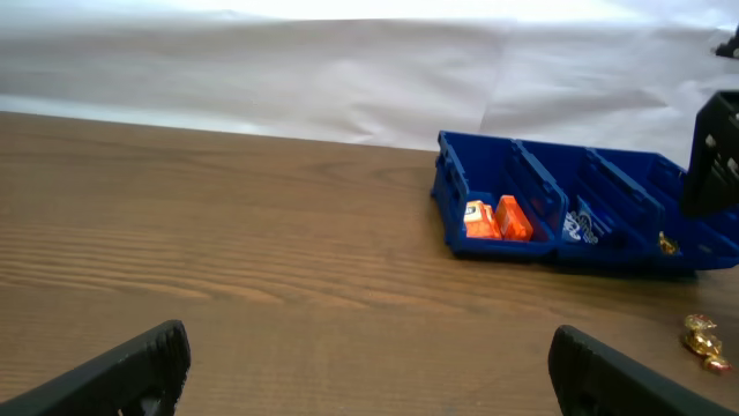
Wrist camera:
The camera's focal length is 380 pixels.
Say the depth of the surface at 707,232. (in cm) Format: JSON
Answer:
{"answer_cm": 40.4}
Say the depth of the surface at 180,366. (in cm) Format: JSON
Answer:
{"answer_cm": 9.7}
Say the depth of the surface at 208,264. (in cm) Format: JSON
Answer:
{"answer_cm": 35.3}
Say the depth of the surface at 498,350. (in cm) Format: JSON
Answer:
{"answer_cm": 30.2}
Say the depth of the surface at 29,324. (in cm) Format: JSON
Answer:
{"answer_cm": 28.0}
